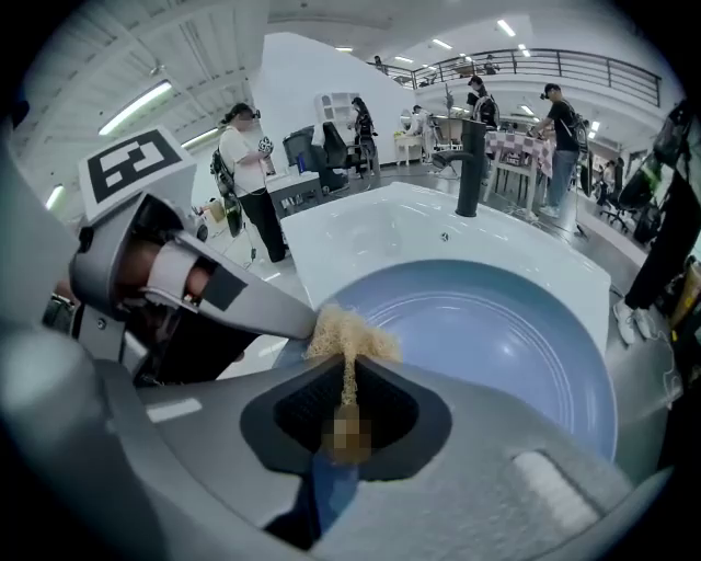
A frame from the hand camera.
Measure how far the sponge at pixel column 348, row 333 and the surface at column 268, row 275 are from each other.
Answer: 168cm
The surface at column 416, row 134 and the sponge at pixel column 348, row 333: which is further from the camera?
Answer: the surface at column 416, row 134
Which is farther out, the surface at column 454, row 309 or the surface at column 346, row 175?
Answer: the surface at column 346, row 175
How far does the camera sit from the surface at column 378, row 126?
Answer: 294cm
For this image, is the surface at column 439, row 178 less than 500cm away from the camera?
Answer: yes
